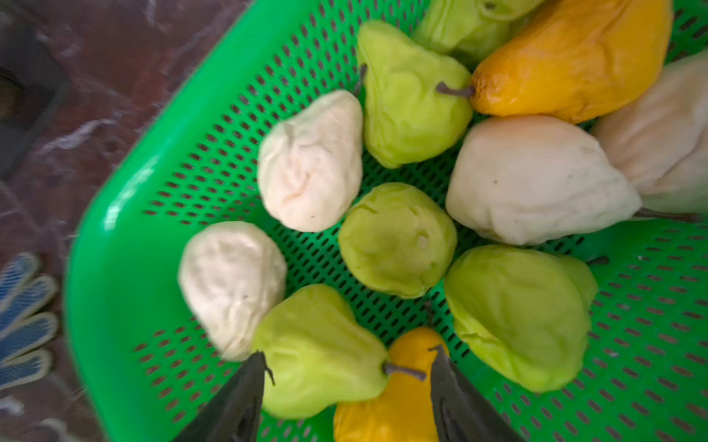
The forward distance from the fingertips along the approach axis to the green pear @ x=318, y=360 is 0.02m.
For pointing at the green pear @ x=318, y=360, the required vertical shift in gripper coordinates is down.
